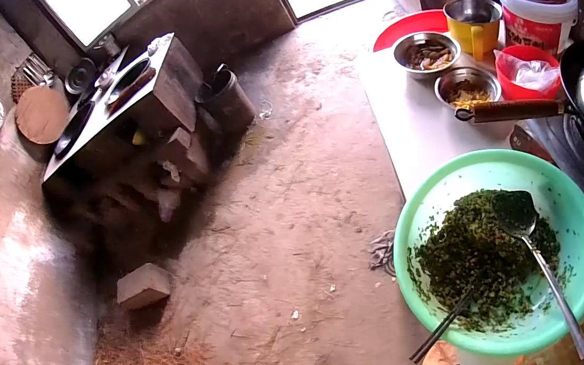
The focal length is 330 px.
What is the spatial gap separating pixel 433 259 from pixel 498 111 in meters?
0.30

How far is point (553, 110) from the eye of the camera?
37.8 centimetres

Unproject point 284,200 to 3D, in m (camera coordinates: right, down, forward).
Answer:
(-0.041, 0.095, 1.786)

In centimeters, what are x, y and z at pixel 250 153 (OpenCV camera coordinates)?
(-26.9, -18.6, 208.3)

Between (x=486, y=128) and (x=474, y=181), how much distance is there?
21.0 cm

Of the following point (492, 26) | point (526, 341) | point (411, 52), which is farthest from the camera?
point (411, 52)

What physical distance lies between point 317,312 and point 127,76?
193.1cm

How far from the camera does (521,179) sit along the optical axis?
0.52 meters

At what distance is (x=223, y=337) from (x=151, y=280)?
0.59 m

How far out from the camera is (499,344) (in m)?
0.38

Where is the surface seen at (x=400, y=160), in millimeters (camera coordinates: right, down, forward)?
(247, -53, 719)

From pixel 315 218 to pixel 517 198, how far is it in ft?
4.02

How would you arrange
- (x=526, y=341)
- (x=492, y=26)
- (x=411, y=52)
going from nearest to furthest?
(x=526, y=341) → (x=492, y=26) → (x=411, y=52)

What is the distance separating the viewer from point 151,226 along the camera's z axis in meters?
2.10

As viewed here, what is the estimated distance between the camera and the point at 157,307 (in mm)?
1874

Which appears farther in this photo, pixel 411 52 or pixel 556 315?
pixel 411 52

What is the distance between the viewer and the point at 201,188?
205.8 cm

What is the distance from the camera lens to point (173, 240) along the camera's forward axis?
2.05m

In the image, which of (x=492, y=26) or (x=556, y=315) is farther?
(x=492, y=26)

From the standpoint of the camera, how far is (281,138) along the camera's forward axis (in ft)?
6.64

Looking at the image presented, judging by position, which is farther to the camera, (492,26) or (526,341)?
(492,26)

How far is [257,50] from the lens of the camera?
260.1 centimetres

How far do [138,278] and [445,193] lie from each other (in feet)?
6.27
